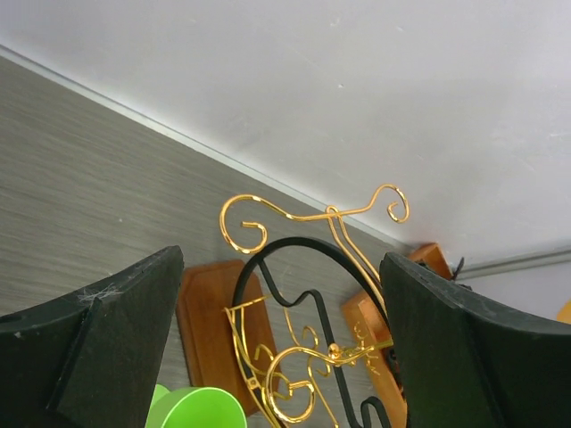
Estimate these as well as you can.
Input: Give me the depth of the point at (227, 156). (Unit: cm) Leave out the unit.
Output: 60.8
Input: Is the point at (302, 394) farther from the camera than the point at (113, 227), or is it the other way around?
Output: point at (302, 394)
Input: distance the point at (508, 171) and the point at (364, 388)
(Unit: cm) Leave out the unit.
Output: 45.3
